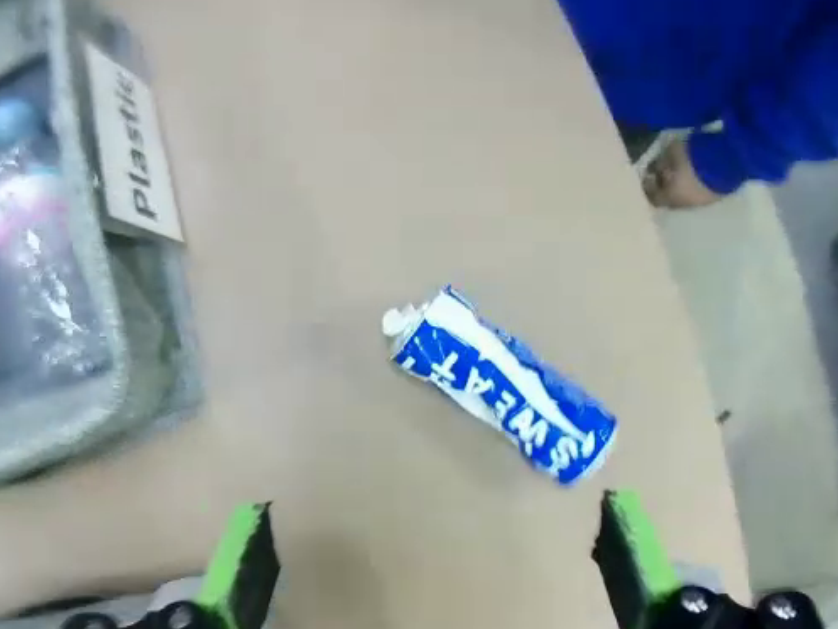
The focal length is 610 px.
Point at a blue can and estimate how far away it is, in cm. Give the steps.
Position in the image: (504, 386)
Edges: (403, 310), (603, 466)
Span in the image = √((603 - 403)² + (466 - 310)²) = 254 px
Physical span ≈ 13.5 cm
Distance = focal length × physical span / span in the image = 610 × 13.5 / 254 = 32.4 cm
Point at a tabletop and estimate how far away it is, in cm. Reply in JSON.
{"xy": [392, 171], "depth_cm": 36.4}
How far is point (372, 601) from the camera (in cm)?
32.7
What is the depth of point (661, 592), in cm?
9.7
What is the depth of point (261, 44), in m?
0.362
